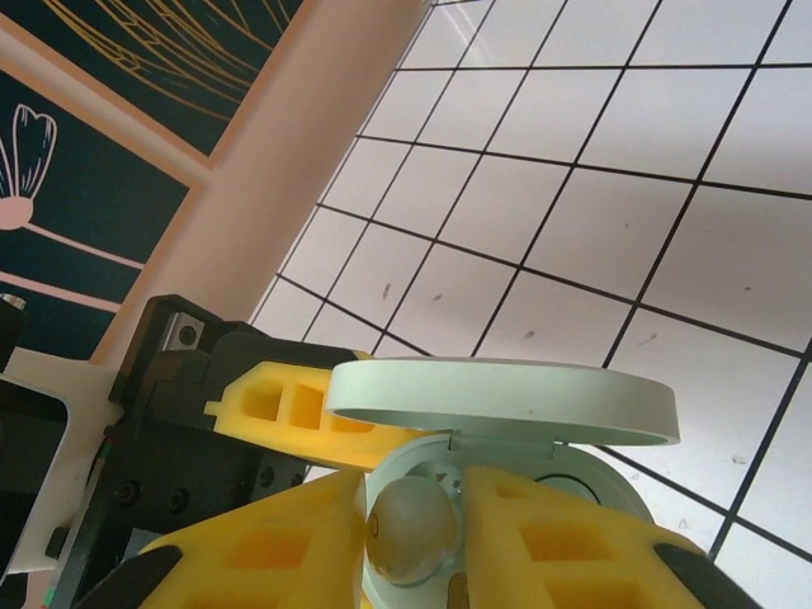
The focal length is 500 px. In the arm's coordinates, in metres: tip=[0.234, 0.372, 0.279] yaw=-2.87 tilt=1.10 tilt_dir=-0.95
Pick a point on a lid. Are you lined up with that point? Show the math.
Lid: pixel (489, 399)
Going straight down, the gripper lands at: (416, 494)
Offset right in the picture ≈ 0.024 m
Offset up in the picture ≈ 0.008 m
Picture right, in the arm's axes = (cos(yaw), sin(yaw)) = (cos(-2.87), sin(-2.87)) = (-0.963, -0.268)
Picture up, in the arm's axes = (-sin(yaw), cos(yaw)) = (0.268, -0.963)
Move = offset right × picture right + offset up × picture up = 0.024 × (-0.963, -0.268) + 0.008 × (0.268, -0.963) = (-0.021, -0.014) m
New position = tip + move = (0.234, 0.372) + (-0.021, -0.014) = (0.213, 0.358) m
Distance to move = √((-0.021)² + (-0.014)²) = 0.025 m
Lined up (within 0.02 m)? 0.025 ≥ 0.02, so no
